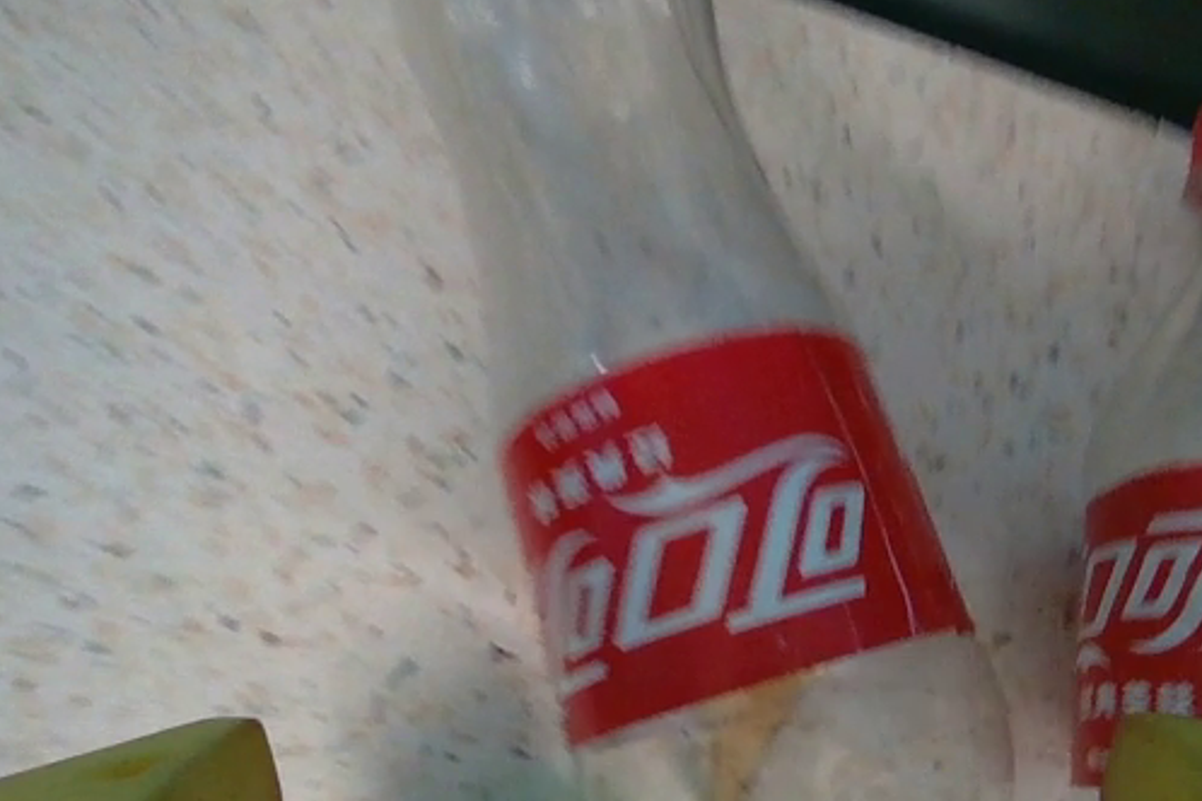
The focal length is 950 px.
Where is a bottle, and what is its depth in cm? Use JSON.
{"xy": [785, 756], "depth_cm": 16.6}
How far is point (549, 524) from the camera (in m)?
0.130
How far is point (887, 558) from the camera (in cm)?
12.2
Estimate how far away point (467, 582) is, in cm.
17.9
